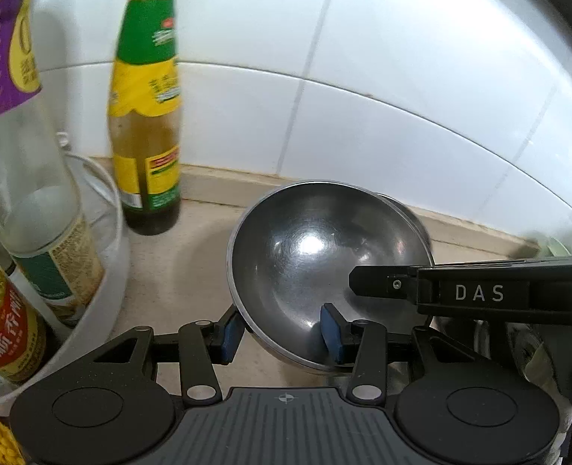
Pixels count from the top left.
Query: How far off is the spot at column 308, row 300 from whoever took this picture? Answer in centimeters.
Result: 15.3
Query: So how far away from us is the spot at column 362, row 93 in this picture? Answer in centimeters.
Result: 25.5
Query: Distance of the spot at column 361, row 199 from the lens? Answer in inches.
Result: 6.7
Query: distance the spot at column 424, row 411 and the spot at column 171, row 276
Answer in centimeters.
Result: 24.8
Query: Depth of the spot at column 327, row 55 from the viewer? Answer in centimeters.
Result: 22.7
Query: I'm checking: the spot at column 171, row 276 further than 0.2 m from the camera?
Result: Yes.
